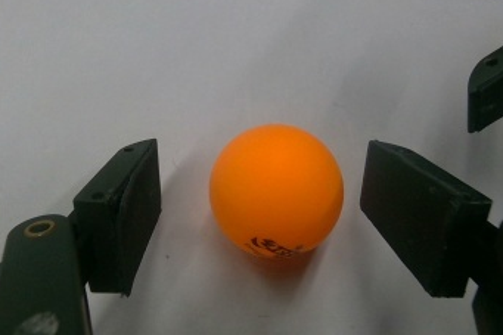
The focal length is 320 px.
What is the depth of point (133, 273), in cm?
7.4
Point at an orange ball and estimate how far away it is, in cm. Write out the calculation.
Location: (275, 183)
Opposite edges: (276, 124), (276, 257)
Apparent size = 257 − 124 = 133 px
Physical size ≈ 3.7 cm
Depth = focal length × physical size ÷ apparent size = 320 × 3.7 ÷ 133 = 8.9 cm
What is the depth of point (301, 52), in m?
0.17
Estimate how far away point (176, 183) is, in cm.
11.7
